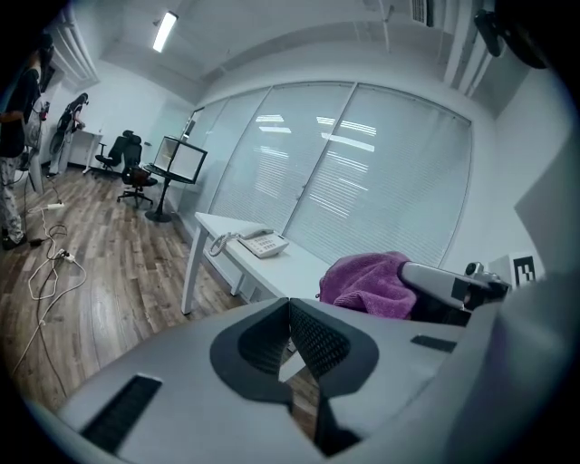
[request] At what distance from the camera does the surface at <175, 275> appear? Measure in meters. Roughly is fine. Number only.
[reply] 1.03
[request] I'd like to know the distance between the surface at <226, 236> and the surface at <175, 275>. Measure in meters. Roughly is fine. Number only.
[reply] 1.05
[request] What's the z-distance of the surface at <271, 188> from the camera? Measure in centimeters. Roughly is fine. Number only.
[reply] 119
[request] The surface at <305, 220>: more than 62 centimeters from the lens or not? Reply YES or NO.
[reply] YES.
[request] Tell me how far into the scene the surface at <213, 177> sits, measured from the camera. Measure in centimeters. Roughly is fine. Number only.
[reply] 164
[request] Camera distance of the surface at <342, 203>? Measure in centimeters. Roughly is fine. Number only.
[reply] 92
